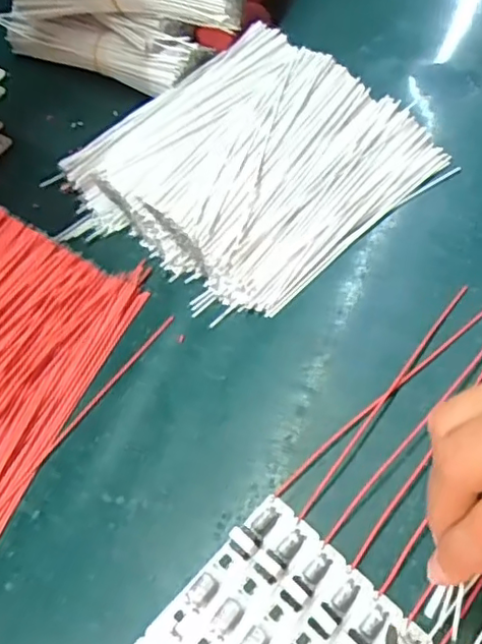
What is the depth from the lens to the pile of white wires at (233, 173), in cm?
35.6
